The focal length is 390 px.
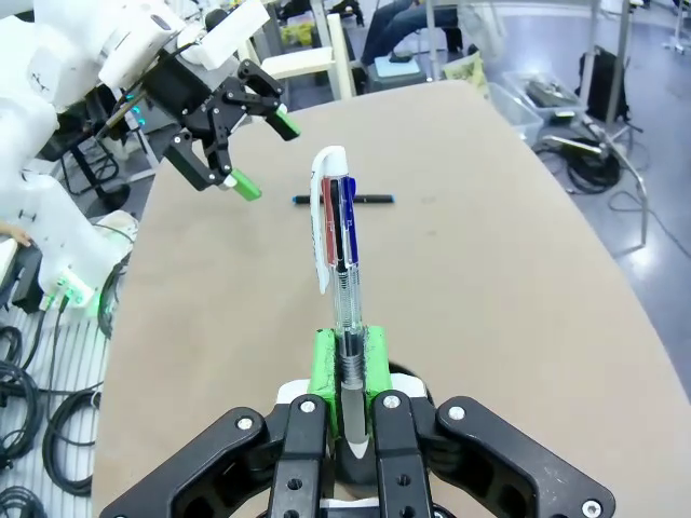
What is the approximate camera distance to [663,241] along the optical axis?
1293 mm

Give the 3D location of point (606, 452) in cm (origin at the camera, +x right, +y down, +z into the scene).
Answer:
(21.5, 15.3, 24.7)

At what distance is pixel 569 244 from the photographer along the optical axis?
38.6cm

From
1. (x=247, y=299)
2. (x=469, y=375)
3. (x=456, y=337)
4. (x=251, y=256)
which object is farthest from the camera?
(x=251, y=256)

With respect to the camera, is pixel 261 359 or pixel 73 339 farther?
pixel 73 339

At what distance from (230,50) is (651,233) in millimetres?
1770

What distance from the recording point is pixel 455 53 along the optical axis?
234.3 centimetres

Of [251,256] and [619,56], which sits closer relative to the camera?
[251,256]

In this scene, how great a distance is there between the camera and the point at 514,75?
201.9 cm

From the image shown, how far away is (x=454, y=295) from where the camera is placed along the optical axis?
0.374 metres

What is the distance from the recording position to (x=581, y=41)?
262.7cm

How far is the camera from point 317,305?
0.395m

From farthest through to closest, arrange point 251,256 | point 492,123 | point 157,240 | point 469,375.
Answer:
point 492,123, point 157,240, point 251,256, point 469,375

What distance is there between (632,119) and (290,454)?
2661 millimetres

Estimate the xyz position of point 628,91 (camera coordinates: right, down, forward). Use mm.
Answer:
(1989, -1242, 2045)

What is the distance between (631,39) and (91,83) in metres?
4.484

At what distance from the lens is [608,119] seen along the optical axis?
4.439 ft

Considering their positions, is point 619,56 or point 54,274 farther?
point 619,56

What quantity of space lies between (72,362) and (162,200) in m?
0.338

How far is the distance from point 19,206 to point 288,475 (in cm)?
66.2

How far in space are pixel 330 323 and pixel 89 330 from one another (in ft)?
1.674

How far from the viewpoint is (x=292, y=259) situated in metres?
0.441

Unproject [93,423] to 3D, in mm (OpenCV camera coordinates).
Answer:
(-394, 243, 486)
